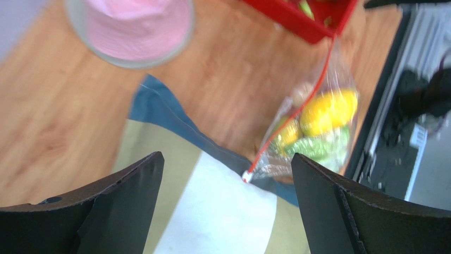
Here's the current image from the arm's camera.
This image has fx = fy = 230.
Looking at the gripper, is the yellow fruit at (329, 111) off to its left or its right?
Right.
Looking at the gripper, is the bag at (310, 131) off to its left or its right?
Right.
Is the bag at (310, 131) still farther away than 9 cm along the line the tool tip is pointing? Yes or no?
yes
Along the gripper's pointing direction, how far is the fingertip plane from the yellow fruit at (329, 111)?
About 0.175 m, forward only.
